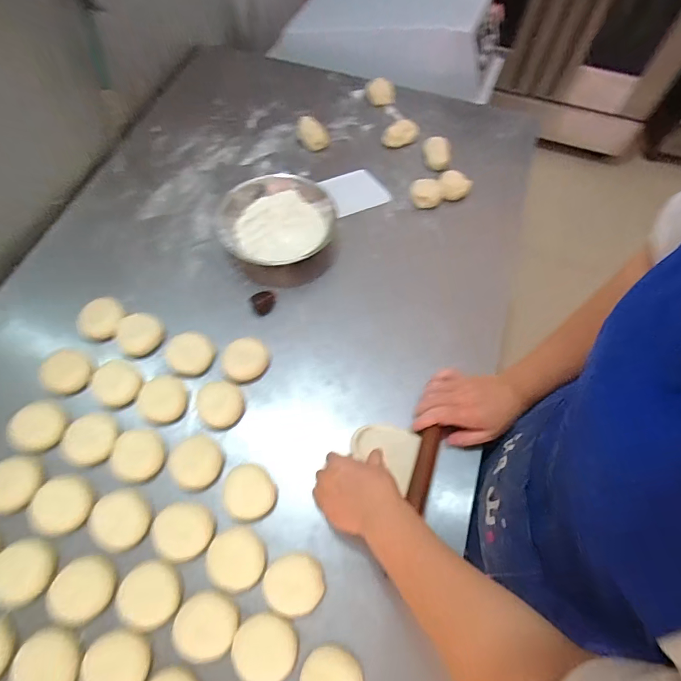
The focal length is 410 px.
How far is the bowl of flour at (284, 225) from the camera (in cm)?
69.0
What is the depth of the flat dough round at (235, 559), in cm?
49.1
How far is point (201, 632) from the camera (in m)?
0.45
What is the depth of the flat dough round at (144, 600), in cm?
46.7
